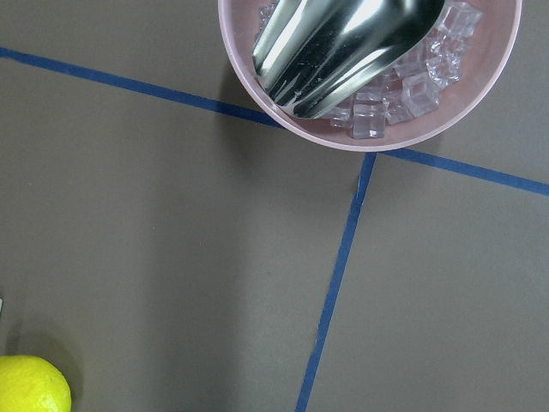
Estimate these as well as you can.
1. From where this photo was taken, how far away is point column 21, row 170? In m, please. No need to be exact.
0.38 meters
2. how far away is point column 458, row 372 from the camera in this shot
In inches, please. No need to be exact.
15 inches
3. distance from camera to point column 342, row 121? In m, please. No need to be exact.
0.32 meters
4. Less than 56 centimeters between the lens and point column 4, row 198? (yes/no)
yes
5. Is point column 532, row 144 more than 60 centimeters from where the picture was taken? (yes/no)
no
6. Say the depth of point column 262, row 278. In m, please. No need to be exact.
0.38 meters
